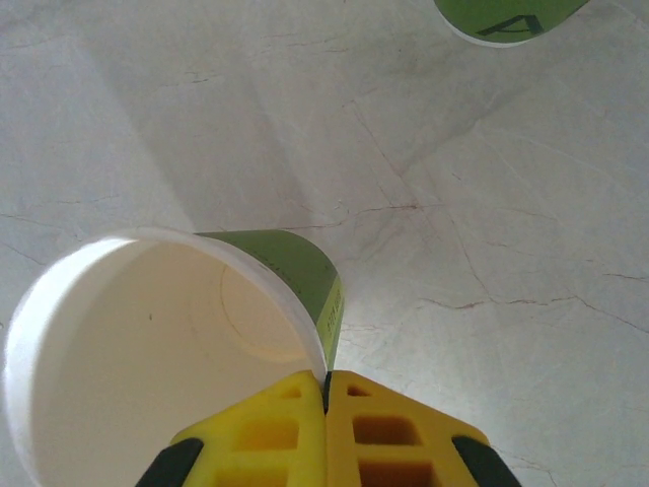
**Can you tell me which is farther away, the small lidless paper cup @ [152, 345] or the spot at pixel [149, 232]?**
the small lidless paper cup @ [152, 345]

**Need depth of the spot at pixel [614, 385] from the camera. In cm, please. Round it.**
18 centimetres from the camera.

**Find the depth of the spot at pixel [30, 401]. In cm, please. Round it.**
10 centimetres from the camera.

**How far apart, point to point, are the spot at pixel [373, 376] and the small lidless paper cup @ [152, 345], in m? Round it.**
It's about 0.11 metres.

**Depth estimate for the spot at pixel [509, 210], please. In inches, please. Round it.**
It's roughly 7 inches from the lens.

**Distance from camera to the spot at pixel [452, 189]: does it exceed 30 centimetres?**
nope

